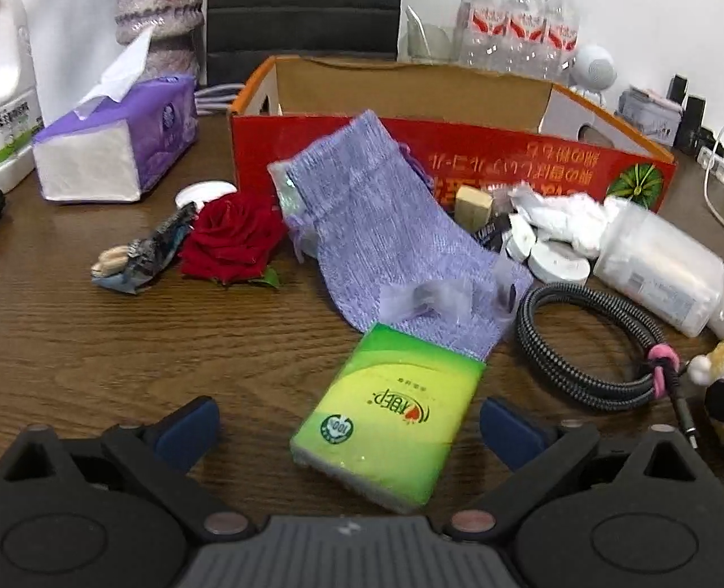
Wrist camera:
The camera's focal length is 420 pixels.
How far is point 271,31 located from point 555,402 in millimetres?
517
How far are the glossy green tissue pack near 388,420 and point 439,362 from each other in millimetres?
32
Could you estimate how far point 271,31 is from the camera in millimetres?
454
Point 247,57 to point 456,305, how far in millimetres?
456
